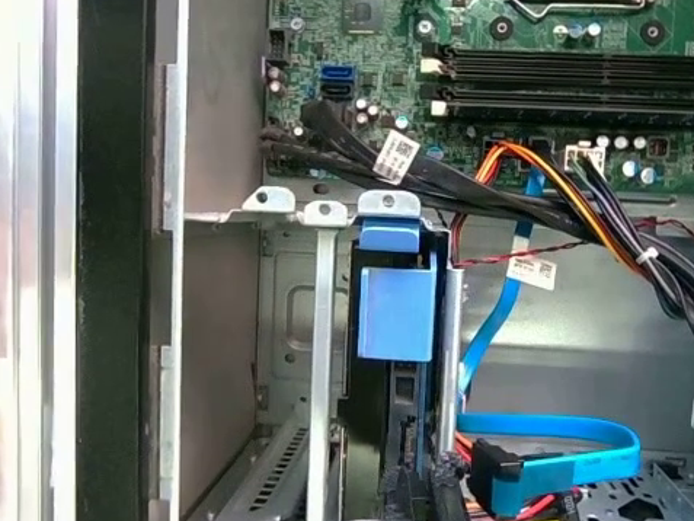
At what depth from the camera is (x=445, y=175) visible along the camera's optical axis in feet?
0.759

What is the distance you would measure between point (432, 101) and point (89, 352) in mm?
186

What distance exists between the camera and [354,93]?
0.977ft

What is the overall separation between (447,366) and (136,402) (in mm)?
88

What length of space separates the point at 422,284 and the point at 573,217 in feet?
0.376

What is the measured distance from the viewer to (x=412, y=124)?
295 millimetres

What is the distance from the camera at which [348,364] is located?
0.170 meters

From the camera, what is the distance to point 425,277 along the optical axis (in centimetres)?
16.3

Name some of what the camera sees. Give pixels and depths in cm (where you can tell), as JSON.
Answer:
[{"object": "cables", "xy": [675, 281]}, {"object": "small white tags", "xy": [533, 271], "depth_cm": 25.4}]

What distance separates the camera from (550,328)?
0.311m

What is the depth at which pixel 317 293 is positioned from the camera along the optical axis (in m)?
0.169

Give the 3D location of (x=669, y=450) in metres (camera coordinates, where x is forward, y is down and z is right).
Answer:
(0.306, 0.105, 0.178)

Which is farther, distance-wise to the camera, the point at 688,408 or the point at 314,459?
the point at 688,408

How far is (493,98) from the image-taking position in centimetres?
28.1

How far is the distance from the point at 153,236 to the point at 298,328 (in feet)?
0.577

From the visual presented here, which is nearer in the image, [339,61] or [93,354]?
[93,354]

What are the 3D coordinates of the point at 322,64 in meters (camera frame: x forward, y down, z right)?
(0.298, -0.101, -0.012)

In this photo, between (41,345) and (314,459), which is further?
(41,345)
